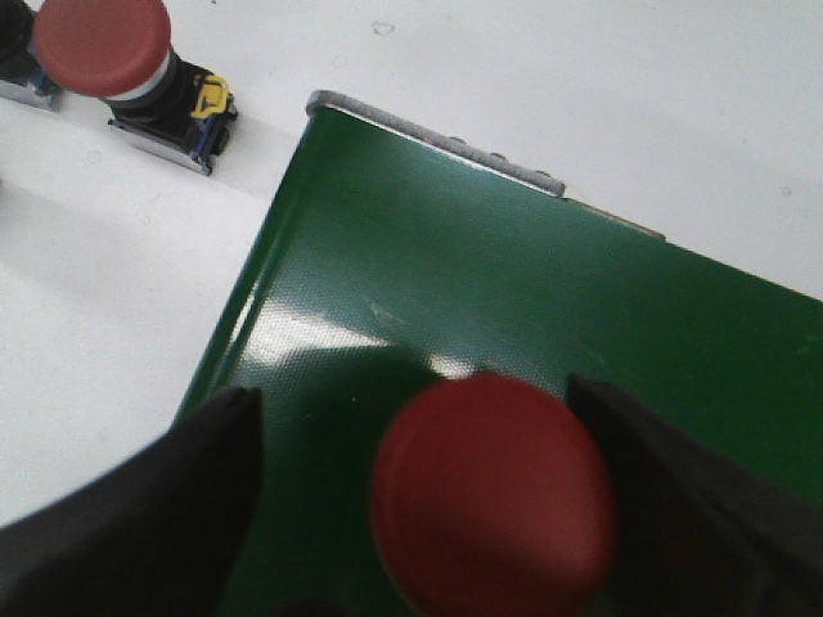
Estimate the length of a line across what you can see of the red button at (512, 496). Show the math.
Actual size ≈ 3.8 cm
Endpoints: (372, 496), (612, 496)
Apparent size = 612 - 372 = 240 px
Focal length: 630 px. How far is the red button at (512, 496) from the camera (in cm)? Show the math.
Depth = focal length × actual size / apparent size = 630 × 3.8 / 240 = 10.0 cm
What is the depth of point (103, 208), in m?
0.25
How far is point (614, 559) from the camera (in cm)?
9.7
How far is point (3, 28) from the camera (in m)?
0.21
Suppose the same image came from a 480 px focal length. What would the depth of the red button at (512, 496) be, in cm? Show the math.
Depth = focal length × actual size / apparent size = 480 × 3.8 / 240 = 7.6 cm
